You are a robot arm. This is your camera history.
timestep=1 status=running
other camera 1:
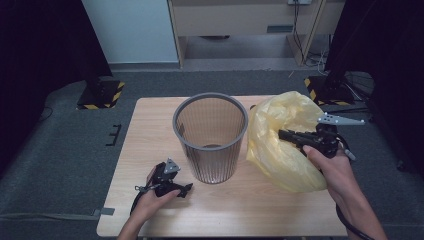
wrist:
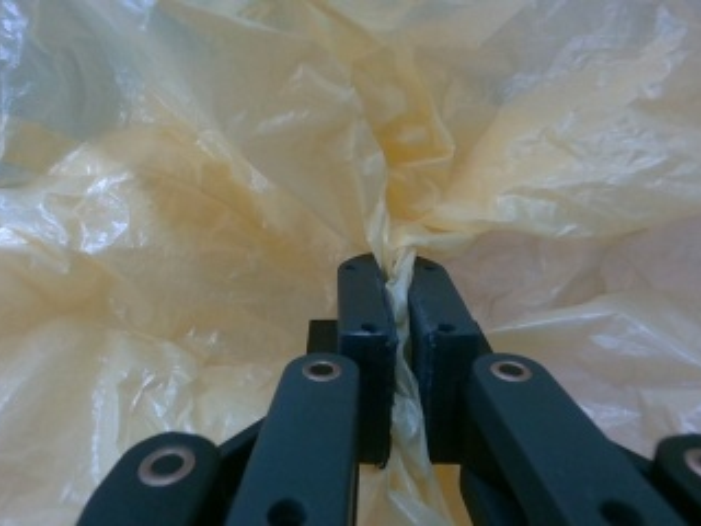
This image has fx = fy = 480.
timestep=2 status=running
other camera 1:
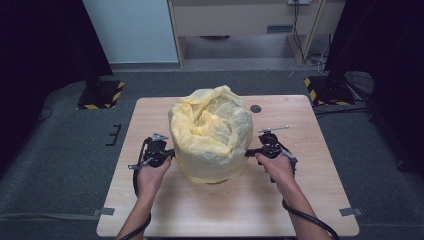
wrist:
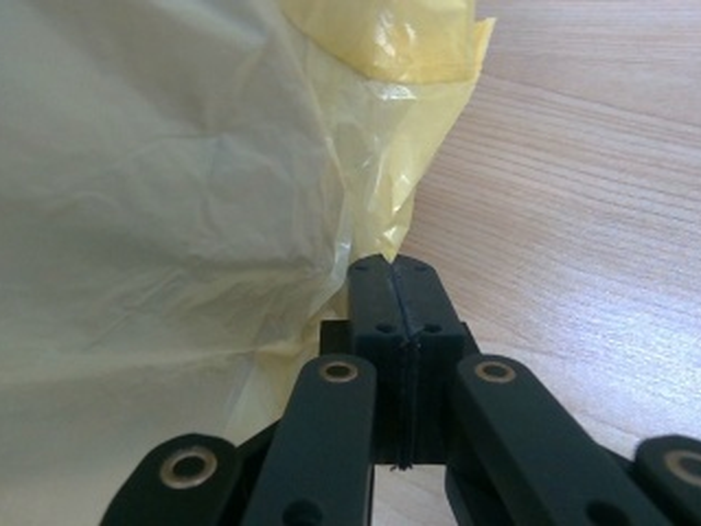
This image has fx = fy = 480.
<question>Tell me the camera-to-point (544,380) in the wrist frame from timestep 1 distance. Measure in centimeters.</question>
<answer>Measured from the camera, point (544,380) in the wrist frame from timestep 1 is 7.0cm away.</answer>
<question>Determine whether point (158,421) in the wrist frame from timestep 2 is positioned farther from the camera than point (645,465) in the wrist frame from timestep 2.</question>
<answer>yes</answer>
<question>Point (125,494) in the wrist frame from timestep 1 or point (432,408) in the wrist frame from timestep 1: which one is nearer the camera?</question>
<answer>Of point (125,494) in the wrist frame from timestep 1 and point (432,408) in the wrist frame from timestep 1, the shallower in depth is point (125,494) in the wrist frame from timestep 1.</answer>
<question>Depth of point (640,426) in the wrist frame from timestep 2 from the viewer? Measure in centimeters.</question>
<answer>The camera is separated from point (640,426) in the wrist frame from timestep 2 by 12.6cm.</answer>
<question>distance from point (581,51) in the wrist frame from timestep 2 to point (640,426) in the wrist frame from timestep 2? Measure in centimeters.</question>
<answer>Measured point to point, point (581,51) in the wrist frame from timestep 2 and point (640,426) in the wrist frame from timestep 2 are 12.5cm apart.</answer>
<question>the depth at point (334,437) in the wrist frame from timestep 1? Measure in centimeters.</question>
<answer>The camera sees point (334,437) in the wrist frame from timestep 1 at a depth of 5.9cm.</answer>
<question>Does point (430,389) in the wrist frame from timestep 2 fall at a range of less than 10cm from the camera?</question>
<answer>yes</answer>
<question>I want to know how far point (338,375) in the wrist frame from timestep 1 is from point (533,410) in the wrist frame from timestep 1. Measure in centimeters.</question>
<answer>The straight-line distance between point (338,375) in the wrist frame from timestep 1 and point (533,410) in the wrist frame from timestep 1 is 2.8cm.</answer>
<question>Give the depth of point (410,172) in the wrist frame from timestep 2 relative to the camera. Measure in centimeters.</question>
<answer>Point (410,172) in the wrist frame from timestep 2 lies at roughly 16.5cm from the camera.</answer>
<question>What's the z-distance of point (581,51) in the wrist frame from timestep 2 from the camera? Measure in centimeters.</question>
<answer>The camera sees point (581,51) in the wrist frame from timestep 2 at a depth of 16.7cm.</answer>
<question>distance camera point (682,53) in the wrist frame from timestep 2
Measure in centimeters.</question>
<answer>From where the picture was taken, point (682,53) in the wrist frame from timestep 2 is about 15.2cm away.</answer>
